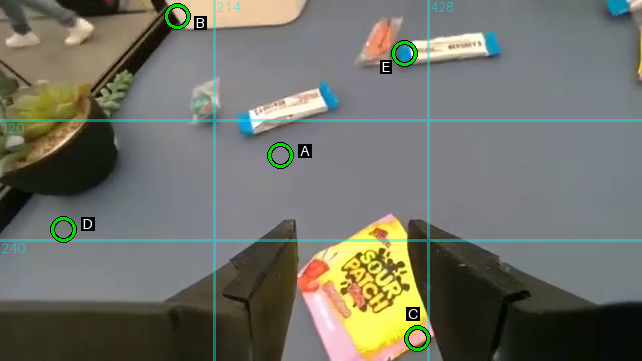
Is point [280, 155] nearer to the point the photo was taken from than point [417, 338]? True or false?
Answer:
false
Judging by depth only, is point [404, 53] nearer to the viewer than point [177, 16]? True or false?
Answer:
true
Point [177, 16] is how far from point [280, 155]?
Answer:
0.304 m
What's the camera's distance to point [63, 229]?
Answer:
0.277 m
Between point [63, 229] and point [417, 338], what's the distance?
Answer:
0.297 m
